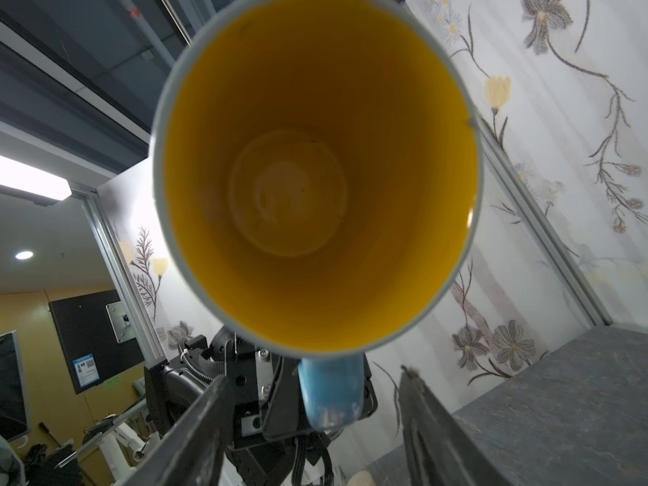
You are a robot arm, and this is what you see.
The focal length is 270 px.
Check whether the distance from the camera to the spot at x=511, y=384 exceeds 49 in.

no

What distance is the spot at x=539, y=262 from the camera at?

Around 28.9 in.

At what distance from the camera does the spot at x=140, y=209 appear?

It's 30.4 in away.

What distance separates the spot at x=477, y=166 from the camera?

Somewhere near 3.0 in.

Find the distance between the spot at x=568, y=173 and the camera.

Somewhere near 23.9 in.

Could you estimate how far the spot at x=520, y=69 is from the camera?

Its depth is about 23.0 in.

